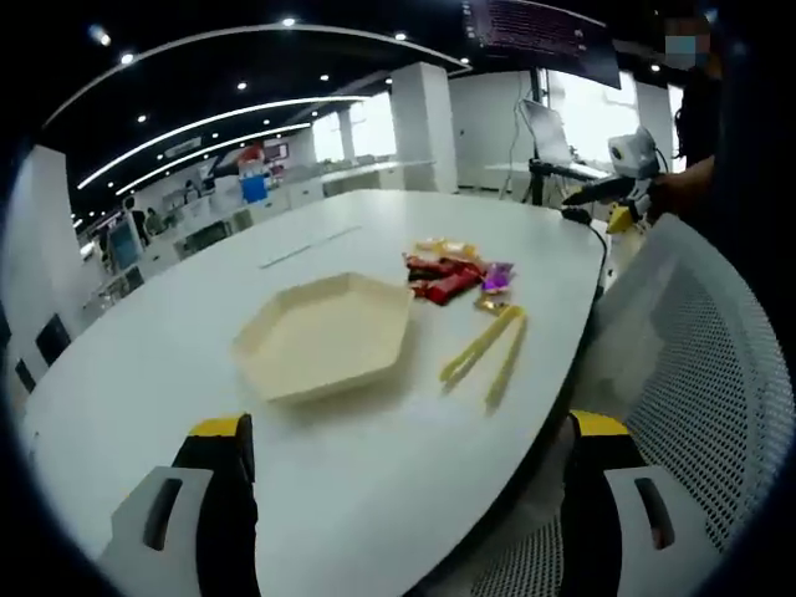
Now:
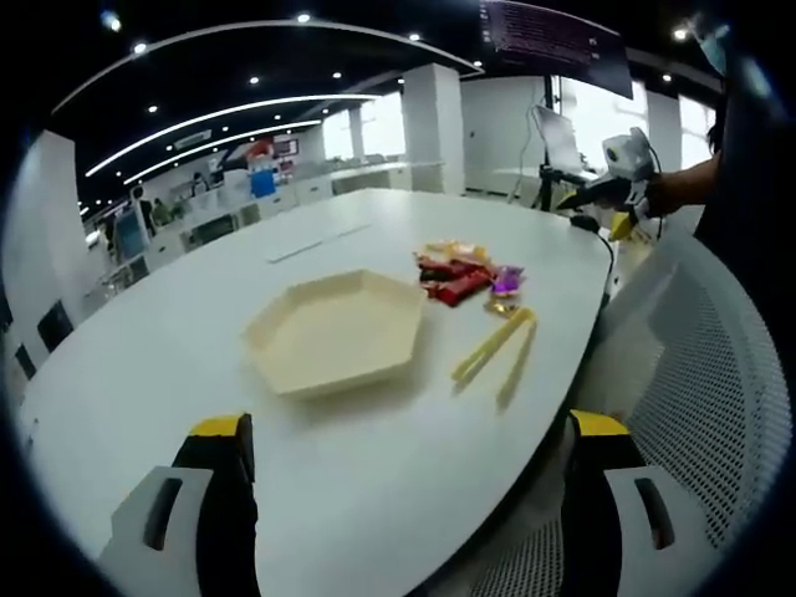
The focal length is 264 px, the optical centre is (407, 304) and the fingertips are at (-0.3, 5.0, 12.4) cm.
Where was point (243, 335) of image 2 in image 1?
[235, 340]
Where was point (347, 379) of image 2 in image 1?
[335, 383]
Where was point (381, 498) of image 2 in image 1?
[373, 501]
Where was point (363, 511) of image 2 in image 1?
[356, 514]
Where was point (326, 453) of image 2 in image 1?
[318, 457]
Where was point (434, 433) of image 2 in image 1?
[424, 435]
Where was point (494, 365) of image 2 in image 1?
[484, 364]
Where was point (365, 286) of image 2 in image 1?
[352, 288]
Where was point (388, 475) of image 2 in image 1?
[379, 478]
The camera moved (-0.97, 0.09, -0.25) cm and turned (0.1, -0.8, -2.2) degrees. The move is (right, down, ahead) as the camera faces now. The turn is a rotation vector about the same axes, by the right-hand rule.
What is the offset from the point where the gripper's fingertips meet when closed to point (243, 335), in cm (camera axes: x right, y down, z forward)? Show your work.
In image 1: (235, 340)
Lens distortion: too large to triangulate
Depth: about 26.0 cm
Right of the camera: about -18.9 cm
Down from the camera: about 3.6 cm
From the fingertips = (right, down, depth) - fingertips = (-18.9, 3.6, 26.0) - (-0.3, 5.0, 12.4) = (-18.6, -1.4, 13.6) cm
Between the fingers? no
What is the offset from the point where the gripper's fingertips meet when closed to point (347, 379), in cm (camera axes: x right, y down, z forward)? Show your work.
In image 1: (335, 383)
Lens distortion: too large to triangulate
Depth: about 20.9 cm
Right of the camera: about -5.0 cm
Down from the camera: about 6.3 cm
From the fingertips = (right, down, depth) - fingertips = (-5.0, 6.3, 20.9) - (-0.3, 5.0, 12.4) = (-4.7, 1.3, 8.5) cm
Between the fingers? no
